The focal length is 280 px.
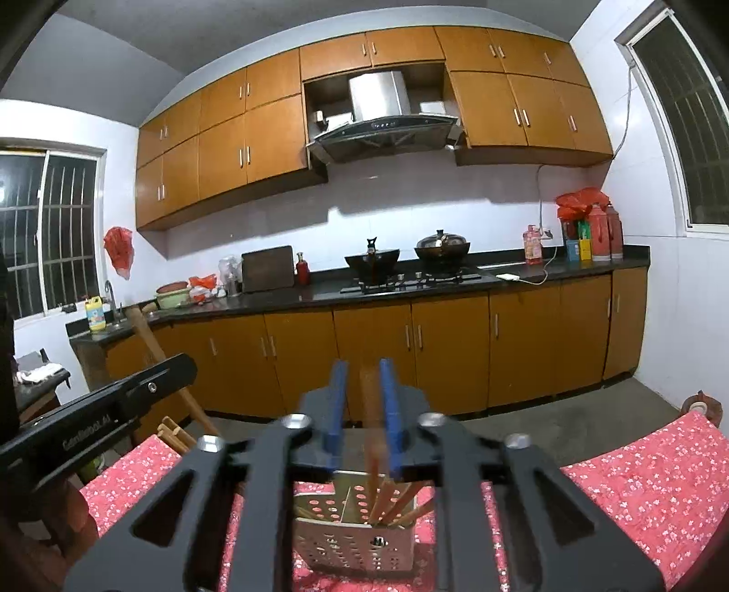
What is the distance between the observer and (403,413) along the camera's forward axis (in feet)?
0.27

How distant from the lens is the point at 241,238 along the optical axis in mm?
1990

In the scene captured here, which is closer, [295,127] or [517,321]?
[517,321]

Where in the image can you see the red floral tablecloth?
[638, 483]

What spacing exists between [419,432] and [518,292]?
1.35 meters

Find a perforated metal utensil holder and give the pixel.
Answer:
(356, 542)

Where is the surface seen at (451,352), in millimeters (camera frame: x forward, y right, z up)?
(1314, 430, -279)

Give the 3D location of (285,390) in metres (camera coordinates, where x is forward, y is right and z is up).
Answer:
(1.489, -0.444, -0.534)

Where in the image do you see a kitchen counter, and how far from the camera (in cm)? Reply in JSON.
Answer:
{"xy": [323, 293], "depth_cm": 150.4}

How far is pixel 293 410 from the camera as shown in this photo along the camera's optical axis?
4.957 ft

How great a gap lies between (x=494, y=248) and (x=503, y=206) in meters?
0.30

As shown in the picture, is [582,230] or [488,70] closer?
[488,70]

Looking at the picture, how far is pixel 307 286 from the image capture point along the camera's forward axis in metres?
1.85

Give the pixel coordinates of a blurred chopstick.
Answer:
(372, 424)

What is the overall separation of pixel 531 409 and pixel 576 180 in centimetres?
166.2

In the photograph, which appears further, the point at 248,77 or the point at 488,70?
the point at 248,77

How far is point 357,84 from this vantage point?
1384 mm

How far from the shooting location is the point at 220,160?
5.027ft

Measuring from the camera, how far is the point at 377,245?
1.84 meters

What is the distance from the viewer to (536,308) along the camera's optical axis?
3.967 ft

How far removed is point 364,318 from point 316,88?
4.947ft
